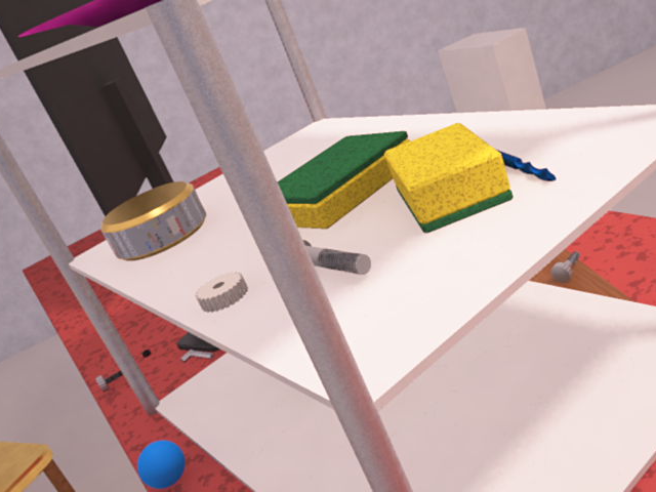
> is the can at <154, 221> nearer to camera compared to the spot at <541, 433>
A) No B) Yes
A
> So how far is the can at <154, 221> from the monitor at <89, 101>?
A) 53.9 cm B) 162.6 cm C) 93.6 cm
A
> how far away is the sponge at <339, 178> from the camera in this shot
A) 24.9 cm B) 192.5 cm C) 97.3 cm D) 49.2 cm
D
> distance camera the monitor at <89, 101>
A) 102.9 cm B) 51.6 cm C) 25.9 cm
A
